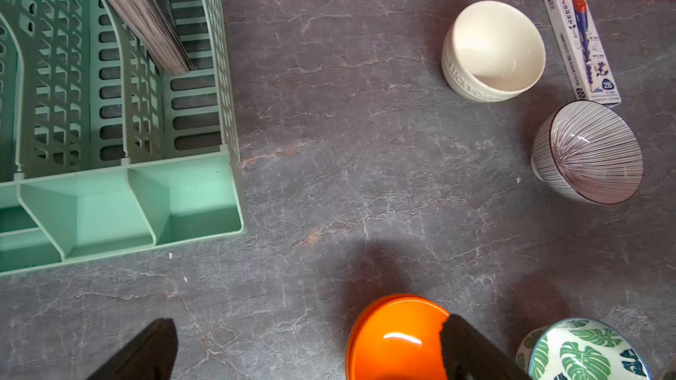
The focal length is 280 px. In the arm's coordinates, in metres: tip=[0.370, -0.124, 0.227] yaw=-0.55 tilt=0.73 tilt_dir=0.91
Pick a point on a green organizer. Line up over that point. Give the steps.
Green organizer: pixel (79, 152)
Going straight down, the gripper lands at: (289, 275)
Error right in the picture ≈ -0.226 m
Error up in the picture ≈ 0.120 m
Picture right, in the arm's axes = (cos(yaw), sin(yaw)) = (cos(-0.55), sin(-0.55)) = (0.853, -0.523)
Picture up, in the arm's axes = (-sin(yaw), cos(yaw)) = (0.523, 0.853)
Move = error right × picture right + error up × picture up = -0.226 × (0.853, -0.523) + 0.120 × (0.523, 0.853) = (-0.130, 0.221) m
New position = tip + move = (0.370, -0.124) + (-0.130, 0.221) = (0.240, 0.097) m
Length of the move = √((-0.130)² + 0.221²) = 0.256 m
Lined up before the move (within 0.02 m)? 0.256 ≥ 0.02, so no
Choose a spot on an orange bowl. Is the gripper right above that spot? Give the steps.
Orange bowl: pixel (395, 374)
Going straight down, the gripper lands at: (289, 275)
Error right in the picture ≈ 0.106 m
Error up in the picture ≈ -0.086 m
Picture right, in the arm's axes = (cos(yaw), sin(yaw)) = (cos(-0.55), sin(-0.55)) = (0.853, -0.523)
Picture up, in the arm's axes = (-sin(yaw), cos(yaw)) = (0.523, 0.853)
Move = error right × picture right + error up × picture up = 0.106 × (0.853, -0.523) + (-0.086) × (0.523, 0.853) = (0.045, -0.129) m
New position = tip + move = (0.370, -0.124) + (0.045, -0.129) = (0.415, -0.253) m
Length of the move = √(0.045² + (-0.129)²) = 0.137 m
Lined up (within 0.02 m)? 0.137 ≥ 0.02, so no
